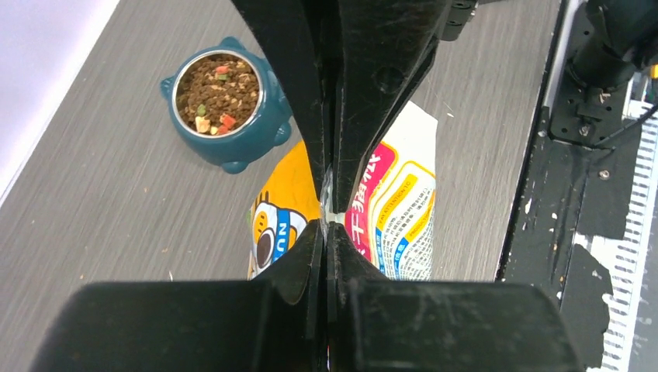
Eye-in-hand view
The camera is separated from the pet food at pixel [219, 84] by 17 inches.
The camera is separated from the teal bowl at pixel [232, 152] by 17 inches.
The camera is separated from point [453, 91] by 17 inches.
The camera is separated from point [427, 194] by 8 inches.
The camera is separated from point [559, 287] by 14 inches.
